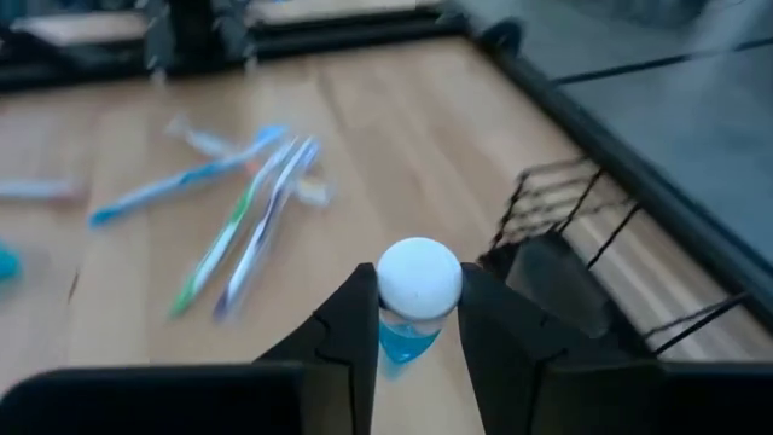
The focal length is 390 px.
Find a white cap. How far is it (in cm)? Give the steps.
Position in the image: (417, 267)
Opposite edges: (419, 237), (419, 319)
Size in the image = 319 - 237 = 82 px
Actual size ≈ 2.2 cm
Depth = focal length · actual size / size in the image = 390 · 2.2 / 82 = 10.5 cm
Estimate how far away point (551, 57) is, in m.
2.302
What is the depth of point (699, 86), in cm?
218.6
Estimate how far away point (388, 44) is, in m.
0.553
